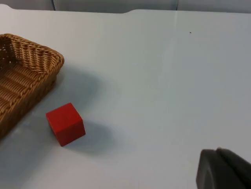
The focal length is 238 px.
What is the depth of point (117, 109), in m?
0.498
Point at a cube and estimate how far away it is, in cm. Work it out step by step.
Pixel: (65, 124)
Opposite edges: (58, 107), (74, 140)
Span in pixels = sqrt((74 - 58)**2 + (140 - 107)**2) = 37 px
Actual span ~ 6.8 cm
Depth = focal length * actual span / span in pixels = 238 * 6.8 / 37 = 43.7 cm
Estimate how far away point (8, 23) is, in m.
0.715
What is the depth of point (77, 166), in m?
0.417
